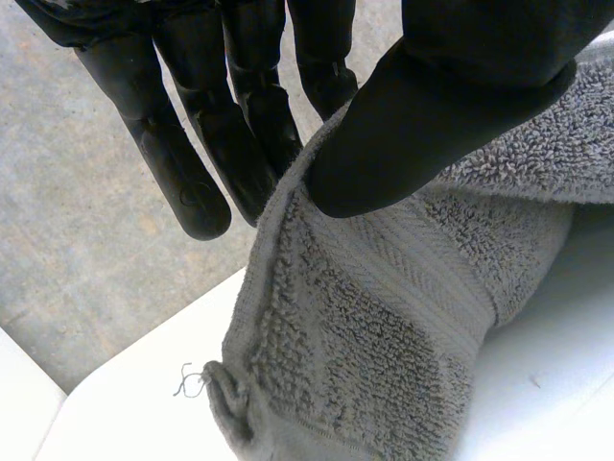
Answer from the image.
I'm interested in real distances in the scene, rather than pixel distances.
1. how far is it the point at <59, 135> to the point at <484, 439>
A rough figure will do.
630 mm.
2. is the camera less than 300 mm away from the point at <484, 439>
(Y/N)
Y.
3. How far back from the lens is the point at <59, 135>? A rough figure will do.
548 mm.
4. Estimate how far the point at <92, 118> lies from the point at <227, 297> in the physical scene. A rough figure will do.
336 mm.
